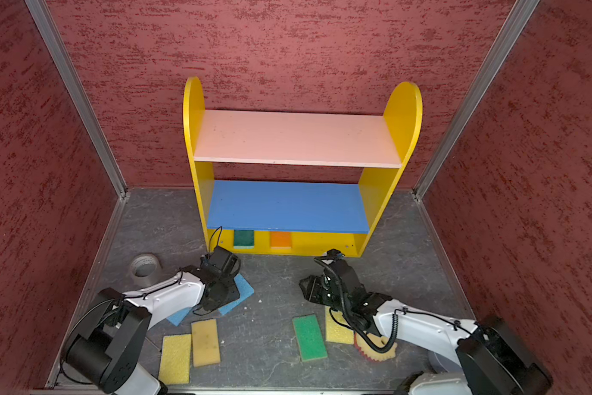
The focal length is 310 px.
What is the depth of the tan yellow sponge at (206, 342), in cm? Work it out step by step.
True span ~ 11.6 cm
Edge pixels: (204, 320), (207, 365)
Span in the image = sqrt((207 - 204)**2 + (365 - 320)**2) = 45 px
Distance from the camera = focal length * true span / span in the image = 310 * 11.6 / 45 = 79.9 cm
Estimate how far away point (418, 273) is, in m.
1.010
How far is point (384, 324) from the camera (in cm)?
61.0
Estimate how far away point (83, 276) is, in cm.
102.1
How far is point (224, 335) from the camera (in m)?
0.874
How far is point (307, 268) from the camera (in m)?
1.010
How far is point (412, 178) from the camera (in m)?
1.231
